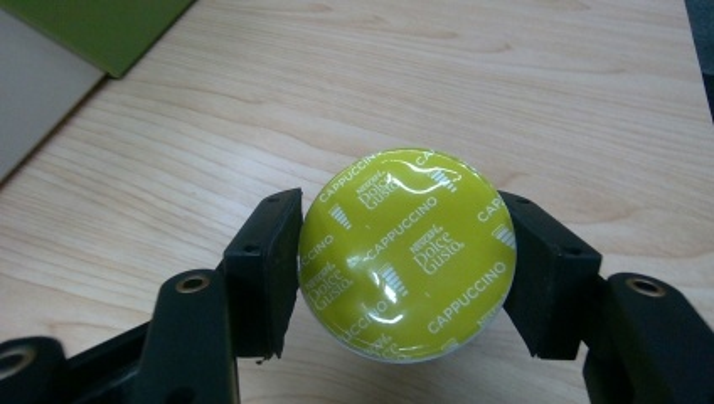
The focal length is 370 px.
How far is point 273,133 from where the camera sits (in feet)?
0.595

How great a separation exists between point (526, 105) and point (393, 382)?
15.4cm

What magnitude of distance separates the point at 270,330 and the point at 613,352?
6.1 cm

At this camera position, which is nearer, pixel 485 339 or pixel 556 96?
pixel 485 339

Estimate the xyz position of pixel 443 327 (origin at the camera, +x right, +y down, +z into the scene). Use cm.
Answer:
(1.9, 2.7, 7.8)

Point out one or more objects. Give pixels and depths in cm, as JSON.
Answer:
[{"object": "table", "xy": [548, 101], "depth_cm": 19.6}]

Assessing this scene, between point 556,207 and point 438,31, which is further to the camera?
point 438,31

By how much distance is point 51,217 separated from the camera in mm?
155

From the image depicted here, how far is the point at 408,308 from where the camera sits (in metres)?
0.079

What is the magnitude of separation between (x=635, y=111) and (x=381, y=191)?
18.3 centimetres

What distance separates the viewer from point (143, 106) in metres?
0.191

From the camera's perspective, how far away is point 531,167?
0.565ft

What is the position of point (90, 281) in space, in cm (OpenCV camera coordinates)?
(-10.3, 3.1, 14.1)

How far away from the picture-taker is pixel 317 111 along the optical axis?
18.9cm

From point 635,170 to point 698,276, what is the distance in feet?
0.172

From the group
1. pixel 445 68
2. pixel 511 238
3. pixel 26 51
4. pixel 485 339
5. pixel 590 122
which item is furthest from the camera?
pixel 445 68

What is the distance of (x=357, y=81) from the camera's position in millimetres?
202

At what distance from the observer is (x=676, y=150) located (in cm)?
17.9
